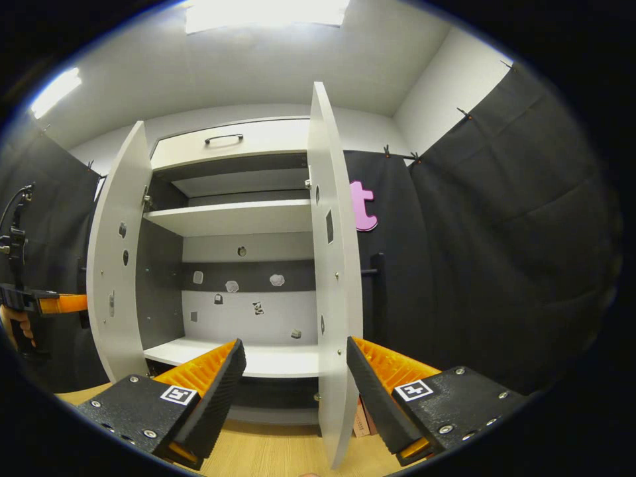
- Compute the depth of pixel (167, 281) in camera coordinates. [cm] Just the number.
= 52.1
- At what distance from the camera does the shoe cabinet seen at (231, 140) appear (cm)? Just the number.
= 46.8
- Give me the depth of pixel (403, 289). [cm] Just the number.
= 85.9
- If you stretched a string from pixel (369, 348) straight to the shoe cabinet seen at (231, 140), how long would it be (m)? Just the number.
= 0.571
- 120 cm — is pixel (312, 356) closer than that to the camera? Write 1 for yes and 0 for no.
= 1
